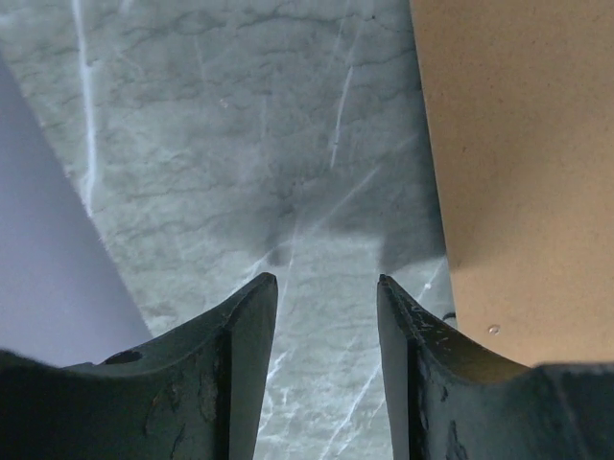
For point column 35, row 149 versus the board seen at column 589, row 163, closer to the camera is the board seen at column 589, row 163.
Along the camera's viewing axis, point column 262, row 72 is 119 mm out.
Relative to the camera, point column 186, row 204 sits at a depth of 150 mm.
By my estimate, point column 591, row 145 is 116 mm from the camera.
Measured from the camera, point column 216, row 149 is 136 mm away.
In this image, the depth of point column 208, row 209 is roughly 150 mm.
